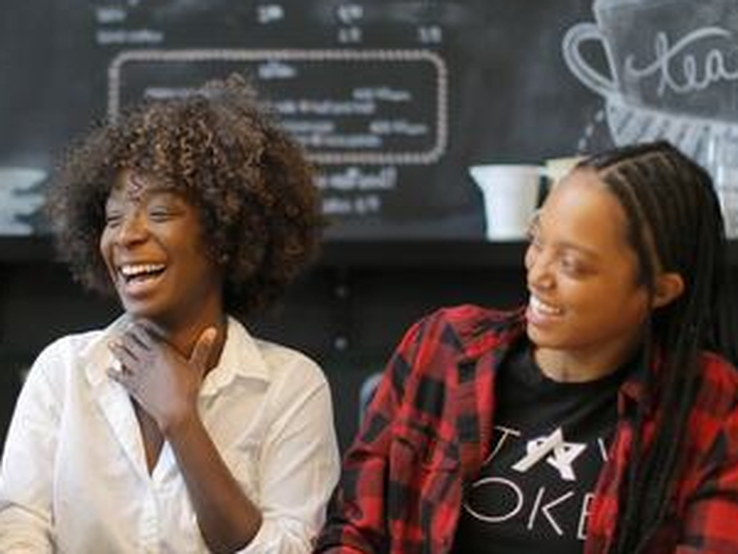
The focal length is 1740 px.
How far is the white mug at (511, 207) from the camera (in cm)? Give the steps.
Endpoints: (506, 164), (506, 241)
Actual size ≈ 17.1 cm
Size in the image = 241 − 164 = 77 px
Depth = focal length × actual size ÷ size in the image = 1740 × 17.1 ÷ 77 = 386.4 cm
